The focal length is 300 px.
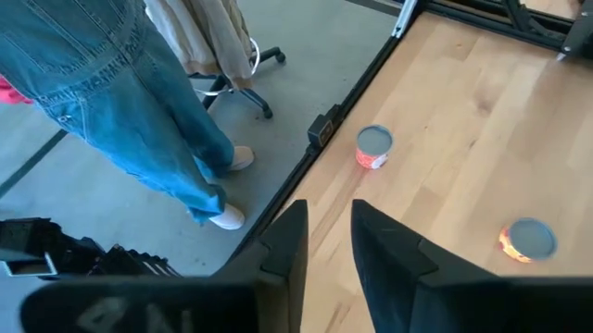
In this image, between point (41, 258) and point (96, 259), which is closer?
point (41, 258)

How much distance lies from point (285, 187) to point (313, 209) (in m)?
0.070

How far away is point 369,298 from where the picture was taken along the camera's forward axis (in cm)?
8.6

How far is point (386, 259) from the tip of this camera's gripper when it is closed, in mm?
38

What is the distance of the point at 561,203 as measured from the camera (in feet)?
1.628

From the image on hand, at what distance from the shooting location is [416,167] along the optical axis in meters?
0.559

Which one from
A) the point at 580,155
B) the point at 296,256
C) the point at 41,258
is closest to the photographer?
the point at 296,256

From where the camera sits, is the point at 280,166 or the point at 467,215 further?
the point at 280,166

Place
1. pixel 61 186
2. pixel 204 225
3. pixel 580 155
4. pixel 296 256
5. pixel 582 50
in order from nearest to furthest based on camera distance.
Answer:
pixel 296 256 < pixel 580 155 < pixel 582 50 < pixel 204 225 < pixel 61 186

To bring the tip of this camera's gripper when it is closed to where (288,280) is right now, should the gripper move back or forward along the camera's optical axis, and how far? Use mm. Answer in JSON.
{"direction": "back", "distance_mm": 48}

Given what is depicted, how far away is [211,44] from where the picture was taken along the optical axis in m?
1.135

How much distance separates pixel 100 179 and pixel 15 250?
1.317 metres

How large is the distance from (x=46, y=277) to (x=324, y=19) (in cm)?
187.7

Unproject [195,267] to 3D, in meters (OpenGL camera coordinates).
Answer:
(-0.441, -0.461, -1.335)

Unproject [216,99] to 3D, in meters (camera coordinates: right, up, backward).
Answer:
(-0.454, 0.381, -1.736)

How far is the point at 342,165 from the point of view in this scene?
583 millimetres

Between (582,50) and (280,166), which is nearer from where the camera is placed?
(582,50)

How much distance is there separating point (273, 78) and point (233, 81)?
48.8 centimetres

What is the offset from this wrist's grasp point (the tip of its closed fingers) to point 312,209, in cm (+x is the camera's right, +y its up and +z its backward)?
(2.3, -6.4, -44.6)

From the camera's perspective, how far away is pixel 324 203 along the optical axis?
55.5 centimetres

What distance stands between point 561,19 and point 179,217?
1503mm

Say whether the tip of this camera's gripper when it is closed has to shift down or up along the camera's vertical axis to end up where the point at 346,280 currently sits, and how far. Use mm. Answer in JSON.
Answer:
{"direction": "down", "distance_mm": 173}

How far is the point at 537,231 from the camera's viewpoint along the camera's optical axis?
0.457 metres

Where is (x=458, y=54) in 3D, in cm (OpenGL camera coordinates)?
(36.0, 24.4, -65.3)

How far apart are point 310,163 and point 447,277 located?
1.770 feet

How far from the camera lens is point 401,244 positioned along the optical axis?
0.070 metres

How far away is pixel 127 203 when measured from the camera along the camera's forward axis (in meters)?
1.517
